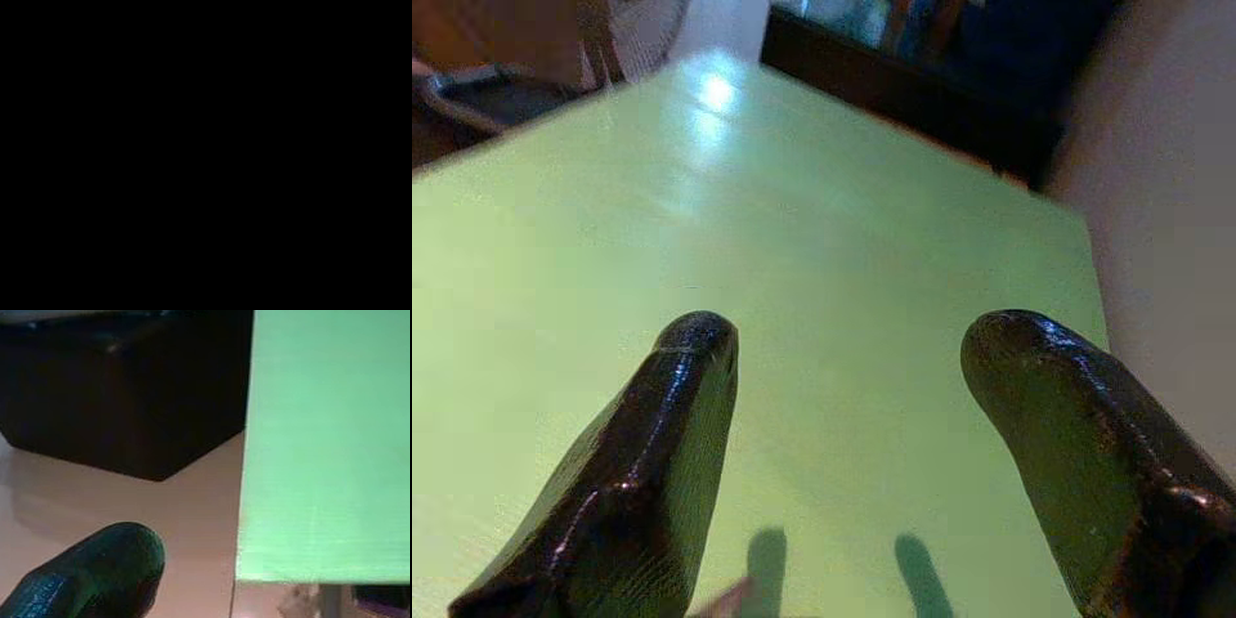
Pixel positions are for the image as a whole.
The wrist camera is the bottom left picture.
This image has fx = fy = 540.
<question>Please tell me the depth of the spot at pixel 335,311 as seen from the camera.</question>
<answer>0.374m</answer>
<question>For this photo, is the spot at pixel 122,401 or the spot at pixel 359,360 closer to the camera?</question>
<answer>the spot at pixel 359,360</answer>
<question>What distance separates the spot at pixel 17,475 from the camera?</question>
<answer>1.100m</answer>
<question>Say which is more distant from the camera: the spot at pixel 263,329 or the spot at pixel 210,459.</question>
<answer>the spot at pixel 210,459</answer>
<question>Tell me the distance from the viewpoint to the spot at pixel 332,325.</question>
<answer>0.365m</answer>
